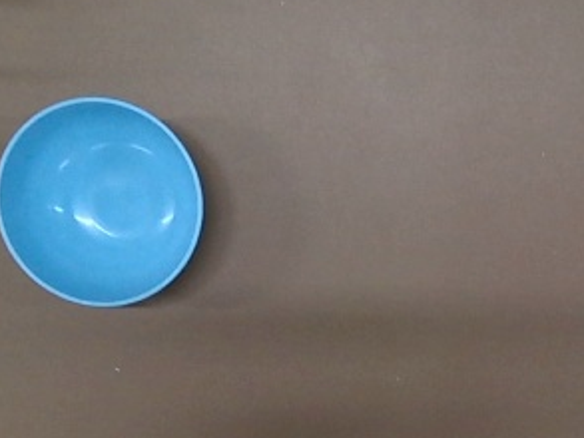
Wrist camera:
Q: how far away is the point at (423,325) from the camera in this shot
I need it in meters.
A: 0.546 meters
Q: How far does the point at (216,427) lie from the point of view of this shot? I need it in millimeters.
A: 568 millimeters
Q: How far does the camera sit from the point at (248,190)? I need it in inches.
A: 21.7 inches
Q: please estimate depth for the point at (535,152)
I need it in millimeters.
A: 528 millimeters
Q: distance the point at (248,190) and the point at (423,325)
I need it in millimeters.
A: 157 millimeters
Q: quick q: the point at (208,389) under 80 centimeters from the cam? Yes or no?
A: yes
